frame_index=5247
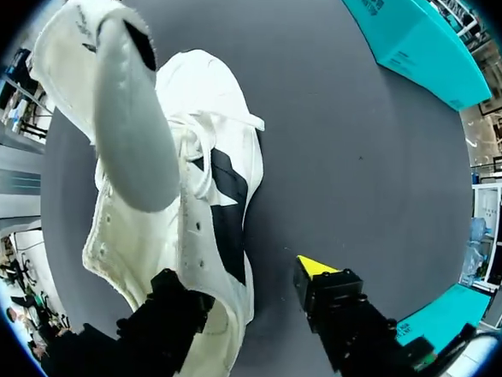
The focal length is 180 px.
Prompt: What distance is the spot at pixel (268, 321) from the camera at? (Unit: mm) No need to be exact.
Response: 165

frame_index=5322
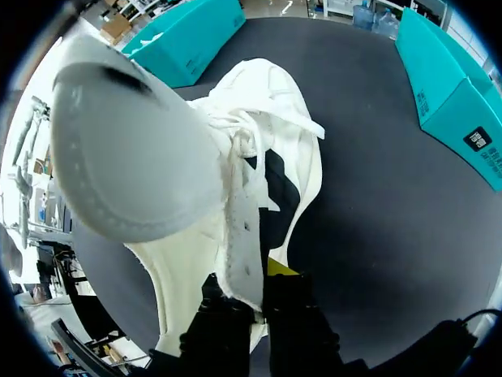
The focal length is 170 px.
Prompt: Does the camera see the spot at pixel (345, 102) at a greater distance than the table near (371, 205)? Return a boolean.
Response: True

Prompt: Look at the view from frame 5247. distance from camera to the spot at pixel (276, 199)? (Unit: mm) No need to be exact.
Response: 171

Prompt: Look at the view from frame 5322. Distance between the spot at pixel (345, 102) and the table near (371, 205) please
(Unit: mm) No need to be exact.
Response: 151

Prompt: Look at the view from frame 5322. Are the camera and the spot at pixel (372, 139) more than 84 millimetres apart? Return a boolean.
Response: True

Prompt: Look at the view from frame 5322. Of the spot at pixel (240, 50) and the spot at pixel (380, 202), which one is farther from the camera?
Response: spot at pixel (240, 50)

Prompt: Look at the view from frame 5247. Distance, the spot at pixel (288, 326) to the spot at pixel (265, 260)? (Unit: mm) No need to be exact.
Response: 97

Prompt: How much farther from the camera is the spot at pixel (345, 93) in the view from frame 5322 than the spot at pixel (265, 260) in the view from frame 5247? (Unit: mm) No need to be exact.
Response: 34

